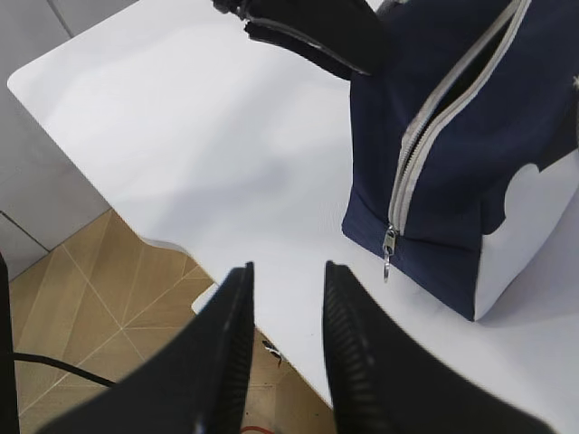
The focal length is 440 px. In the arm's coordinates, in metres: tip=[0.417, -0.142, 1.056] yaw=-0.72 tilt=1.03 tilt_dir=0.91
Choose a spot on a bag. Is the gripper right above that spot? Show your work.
Bag: pixel (465, 117)
Going straight down, the gripper lands at: (319, 430)
Gap right in the picture ≈ 0.092 m
Gap up in the picture ≈ 0.123 m
Picture right, in the arm's axes = (cos(yaw), sin(yaw)) = (cos(-0.72), sin(-0.72)) = (0.752, -0.659)
Picture up, in the arm's axes = (-sin(yaw), cos(yaw)) = (0.659, 0.752)
Move = gap right × picture right + gap up × picture up = 0.092 × (0.752, -0.659) + 0.123 × (0.659, 0.752) = (0.150, 0.032) m
Goal = tip + move = (0.417, -0.142) + (0.150, 0.032) = (0.567, -0.110) m
Distance to move = √(0.150² + 0.032²) = 0.153 m
Lined up (within 0.02 m)? 0.153 ≥ 0.02, so no
